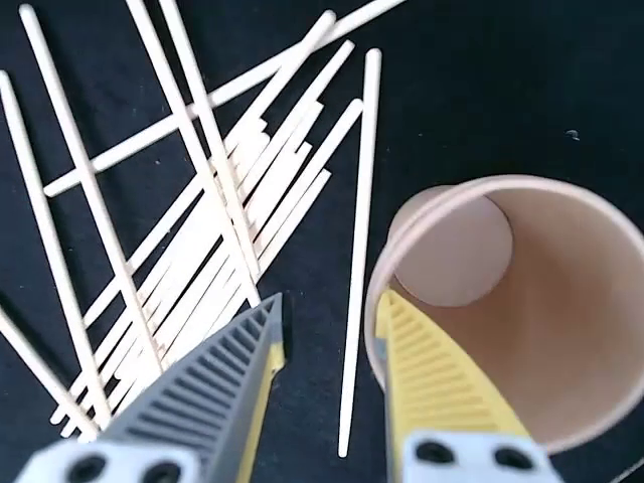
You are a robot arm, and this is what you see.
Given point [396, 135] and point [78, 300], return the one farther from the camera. Point [78, 300]
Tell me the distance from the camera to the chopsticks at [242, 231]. 0.203 m
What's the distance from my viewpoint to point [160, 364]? 0.219 m
